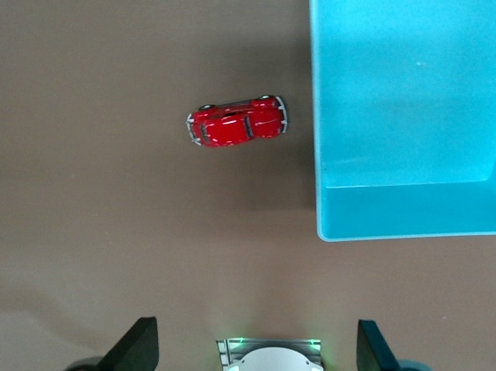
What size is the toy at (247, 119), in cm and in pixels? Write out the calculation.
Actual size ≈ 11.6 cm
Endpoints: (189, 129), (286, 114)
Size in the image = √((286 − 189)² + (129 − 114)²) = 98 px
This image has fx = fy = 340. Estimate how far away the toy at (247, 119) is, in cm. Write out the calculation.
Distance from the camera = focal length × actual size / size in the image = 340 × 11.6 / 98 = 40.2 cm
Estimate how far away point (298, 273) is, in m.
0.541
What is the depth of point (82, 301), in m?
0.590
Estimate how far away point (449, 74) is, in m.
0.372
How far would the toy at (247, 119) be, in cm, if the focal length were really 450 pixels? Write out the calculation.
Distance from the camera = focal length × actual size / size in the image = 450 × 11.6 / 98 = 53.3 cm
